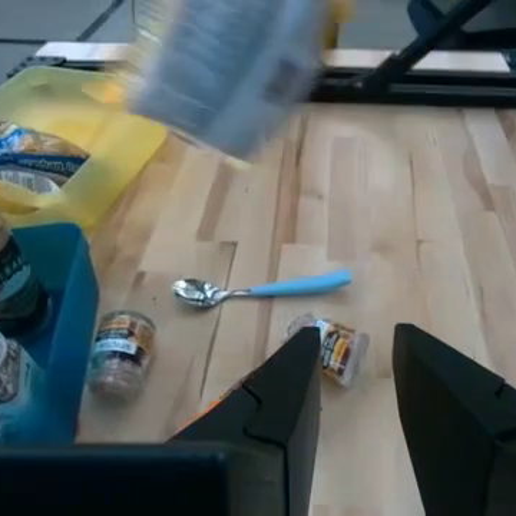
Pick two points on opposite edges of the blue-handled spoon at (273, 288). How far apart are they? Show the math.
True size ~ 14.8 cm
Edge pixels: (175, 294), (347, 284)
Size in pixels = sqrt((347 - 175)**2 + (294 - 284)**2) = 172 px
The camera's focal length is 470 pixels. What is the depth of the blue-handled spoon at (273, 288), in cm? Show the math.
Depth = focal length * true size / size in pixels = 470 * 14.8 / 172 = 40.4 cm
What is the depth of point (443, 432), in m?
0.074
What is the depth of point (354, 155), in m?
0.559
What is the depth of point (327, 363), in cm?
33.2
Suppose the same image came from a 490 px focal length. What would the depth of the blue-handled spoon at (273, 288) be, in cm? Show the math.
Depth = focal length * true size / size in pixels = 490 * 14.8 / 172 = 42.2 cm
